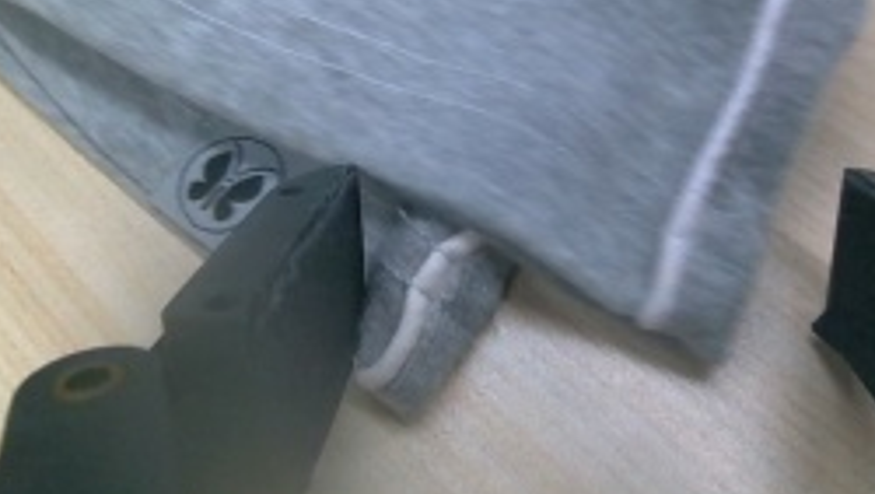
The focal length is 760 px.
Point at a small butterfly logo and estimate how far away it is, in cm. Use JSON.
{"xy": [225, 180], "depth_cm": 10.0}
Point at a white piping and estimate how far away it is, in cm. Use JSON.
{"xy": [743, 85], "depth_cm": 10.0}
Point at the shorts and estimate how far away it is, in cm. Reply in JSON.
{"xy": [491, 19], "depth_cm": 11.2}
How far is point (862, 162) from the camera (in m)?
0.118
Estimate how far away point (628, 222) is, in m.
0.094
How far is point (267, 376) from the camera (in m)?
0.066
